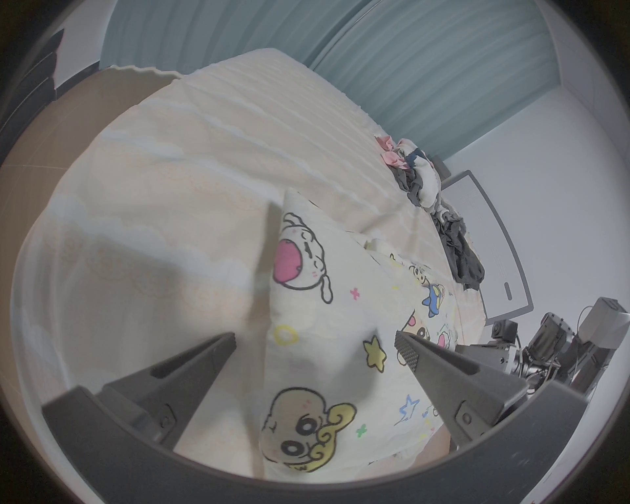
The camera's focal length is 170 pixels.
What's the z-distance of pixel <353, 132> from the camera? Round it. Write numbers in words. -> Forty-one centimetres.
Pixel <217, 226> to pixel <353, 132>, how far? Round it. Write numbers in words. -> Forty-eight centimetres.
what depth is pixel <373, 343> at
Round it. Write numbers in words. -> Nine centimetres.
